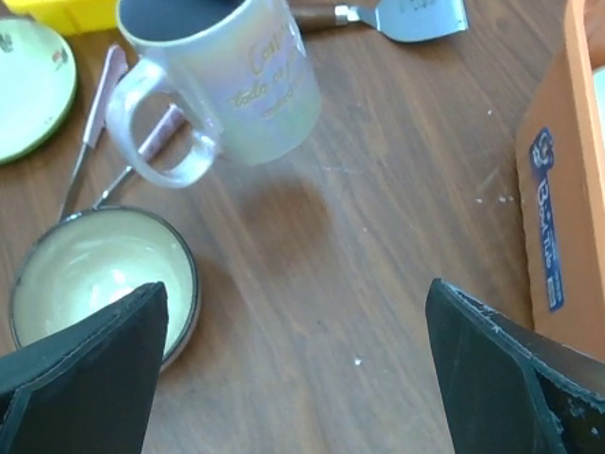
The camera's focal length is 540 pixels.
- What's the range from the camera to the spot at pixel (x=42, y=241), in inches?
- 14.9 in.
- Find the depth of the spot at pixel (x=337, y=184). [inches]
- It's about 17.8 in away.
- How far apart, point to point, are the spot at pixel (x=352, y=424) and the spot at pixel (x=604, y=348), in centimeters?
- It's about 19.0 cm.
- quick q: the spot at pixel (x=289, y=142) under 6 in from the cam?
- nope
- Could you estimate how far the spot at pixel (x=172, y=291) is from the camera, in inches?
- It's 15.8 in away.
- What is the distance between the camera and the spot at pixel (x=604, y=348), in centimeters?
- Approximately 26.0 cm.
